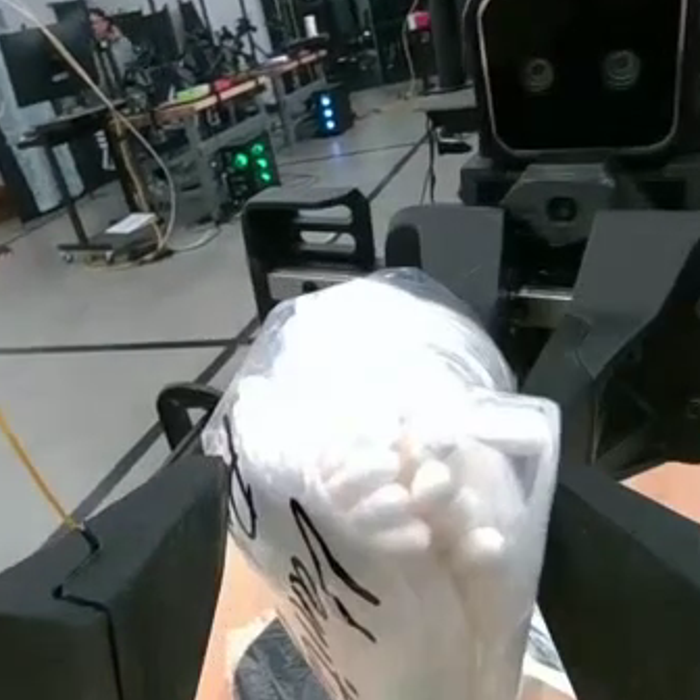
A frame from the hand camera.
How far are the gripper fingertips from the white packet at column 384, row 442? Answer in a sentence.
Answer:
The gap between the jaw tips and the white packet at column 384, row 442 is about 27mm.
